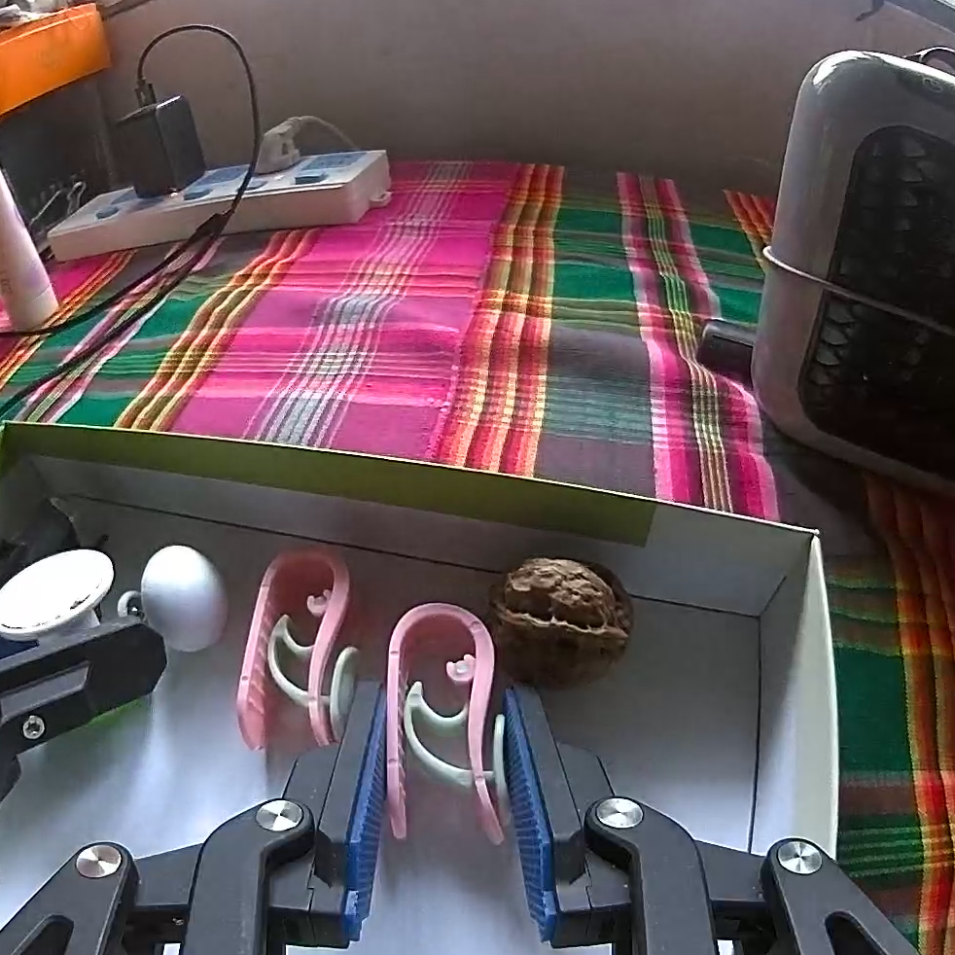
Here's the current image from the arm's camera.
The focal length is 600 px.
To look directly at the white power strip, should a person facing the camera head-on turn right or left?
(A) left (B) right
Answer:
B
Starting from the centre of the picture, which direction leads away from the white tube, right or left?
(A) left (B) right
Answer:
B
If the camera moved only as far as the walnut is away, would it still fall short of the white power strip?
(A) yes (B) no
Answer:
A
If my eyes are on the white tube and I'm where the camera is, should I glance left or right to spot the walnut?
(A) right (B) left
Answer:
A
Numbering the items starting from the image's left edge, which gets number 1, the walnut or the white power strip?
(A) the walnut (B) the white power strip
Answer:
B
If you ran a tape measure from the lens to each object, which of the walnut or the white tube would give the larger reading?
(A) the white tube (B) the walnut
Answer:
A
